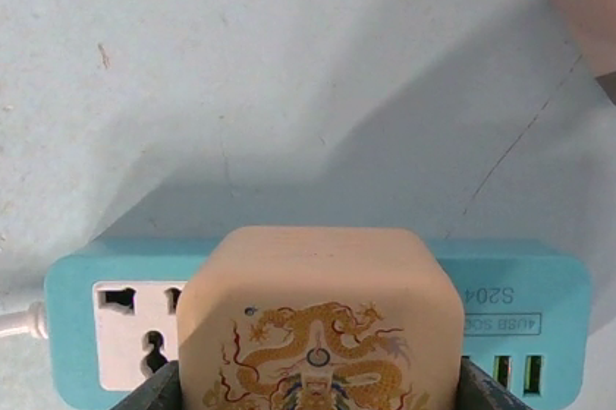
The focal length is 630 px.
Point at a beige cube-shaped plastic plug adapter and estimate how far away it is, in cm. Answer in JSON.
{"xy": [319, 308], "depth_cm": 12.0}
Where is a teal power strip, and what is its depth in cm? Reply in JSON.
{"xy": [525, 289], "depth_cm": 18.2}
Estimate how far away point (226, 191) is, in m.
0.204
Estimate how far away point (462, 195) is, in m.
0.205
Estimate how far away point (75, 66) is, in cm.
19.4
